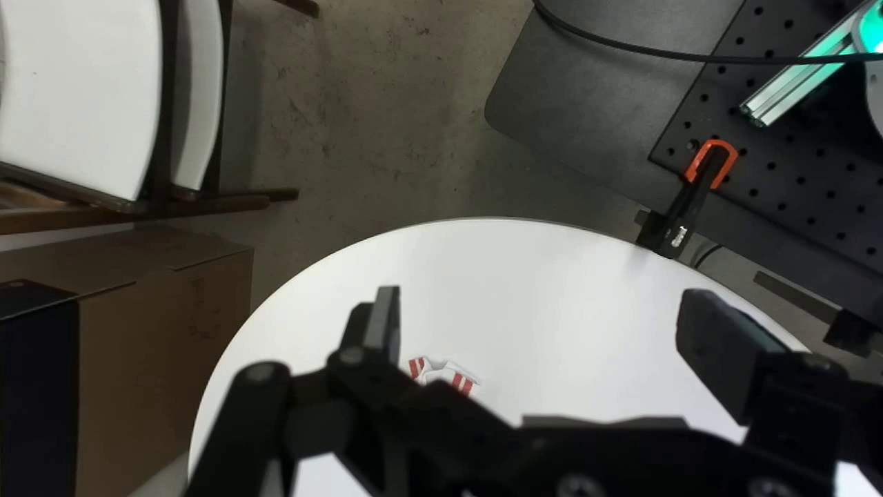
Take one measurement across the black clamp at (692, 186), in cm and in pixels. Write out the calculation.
True span ≈ 11.9 cm
Edge pixels: (654, 252), (719, 140)
Span in the image = √((719 − 654)² + (252 − 140)²) = 129 px
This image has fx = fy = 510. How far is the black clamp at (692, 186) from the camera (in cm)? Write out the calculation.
Depth = focal length × true span / span in the image = 510 × 11.9 / 129 = 47.0 cm
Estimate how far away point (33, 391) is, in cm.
101.3
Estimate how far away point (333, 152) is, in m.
1.645
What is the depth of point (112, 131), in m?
0.992
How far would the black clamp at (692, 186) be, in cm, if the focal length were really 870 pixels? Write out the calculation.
Depth = focal length × true span / span in the image = 870 × 11.9 / 129 = 80.3 cm
